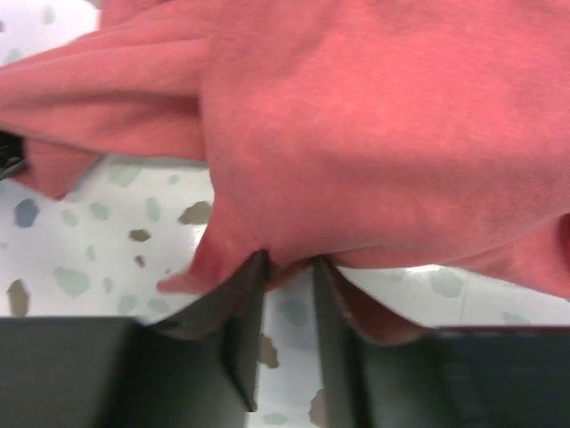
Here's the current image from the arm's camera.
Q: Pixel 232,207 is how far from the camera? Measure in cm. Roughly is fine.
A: Approximately 13 centimeters.
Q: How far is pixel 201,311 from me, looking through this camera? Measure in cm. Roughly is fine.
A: Its depth is about 8 centimeters.
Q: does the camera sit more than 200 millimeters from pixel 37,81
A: no
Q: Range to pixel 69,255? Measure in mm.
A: Somewhere near 171 millimeters.
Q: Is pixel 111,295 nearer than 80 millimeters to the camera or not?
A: no
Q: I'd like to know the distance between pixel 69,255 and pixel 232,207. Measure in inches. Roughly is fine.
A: About 4 inches, straight-line.
